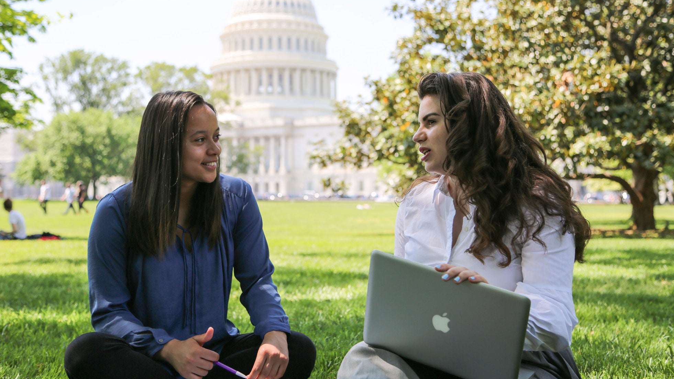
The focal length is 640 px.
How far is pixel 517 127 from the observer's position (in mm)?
2147

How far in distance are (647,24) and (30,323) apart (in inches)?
506

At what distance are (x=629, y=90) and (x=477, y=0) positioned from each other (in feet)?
12.1

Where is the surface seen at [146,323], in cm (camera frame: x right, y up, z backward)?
(-70, -50, -235)

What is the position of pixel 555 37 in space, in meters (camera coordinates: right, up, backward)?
(4.37, 3.03, -12.68)

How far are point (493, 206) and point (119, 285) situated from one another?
1.32 metres

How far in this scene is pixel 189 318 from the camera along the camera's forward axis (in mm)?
2353

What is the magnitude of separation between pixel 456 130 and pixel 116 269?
1.28 meters

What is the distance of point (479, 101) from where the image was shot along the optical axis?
2085 mm

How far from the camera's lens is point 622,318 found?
4.38 meters

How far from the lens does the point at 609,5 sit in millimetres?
13055

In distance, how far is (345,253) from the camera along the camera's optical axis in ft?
31.2

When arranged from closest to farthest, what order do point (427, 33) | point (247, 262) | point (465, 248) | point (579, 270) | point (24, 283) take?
point (465, 248), point (247, 262), point (24, 283), point (579, 270), point (427, 33)

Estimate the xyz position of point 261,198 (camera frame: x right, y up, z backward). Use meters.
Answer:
(-8.44, -1.00, -71.27)

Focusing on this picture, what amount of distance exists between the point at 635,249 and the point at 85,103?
46.7 m

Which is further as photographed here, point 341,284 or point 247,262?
point 341,284

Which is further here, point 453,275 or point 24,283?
point 24,283

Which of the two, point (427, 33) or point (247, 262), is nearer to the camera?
point (247, 262)

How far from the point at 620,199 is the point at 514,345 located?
50.8 meters

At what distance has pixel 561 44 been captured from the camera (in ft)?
42.0

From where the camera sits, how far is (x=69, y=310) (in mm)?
4571

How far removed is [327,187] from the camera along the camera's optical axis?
16.5 m

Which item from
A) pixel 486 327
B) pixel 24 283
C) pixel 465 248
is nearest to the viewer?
pixel 486 327
